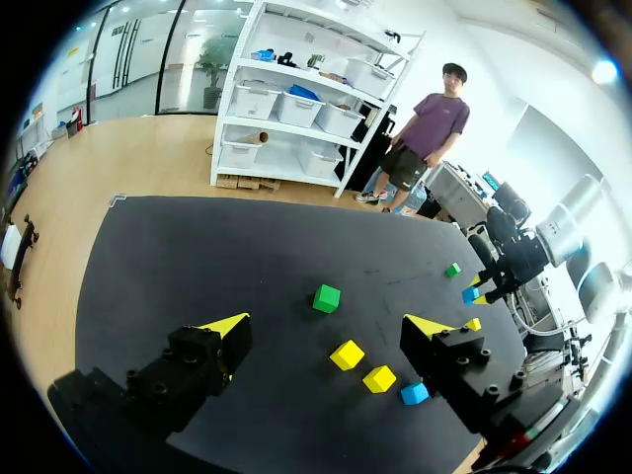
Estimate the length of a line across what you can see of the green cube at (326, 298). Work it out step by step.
True size ≈ 3.9 cm
Edges: (322, 311), (331, 287)
Size in the image = √((331 − 322)² + (311 − 287)²) = 26 px
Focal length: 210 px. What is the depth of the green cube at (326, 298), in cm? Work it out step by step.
Distance = focal length × true size / size in the image = 210 × 3.9 / 26 = 31.5 cm
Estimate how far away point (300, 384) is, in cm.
22.0
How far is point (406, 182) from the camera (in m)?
1.538
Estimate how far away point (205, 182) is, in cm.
136.7
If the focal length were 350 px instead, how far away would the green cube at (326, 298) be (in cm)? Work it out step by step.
Distance = focal length × true size / size in the image = 350 × 3.9 / 26 = 52.5 cm
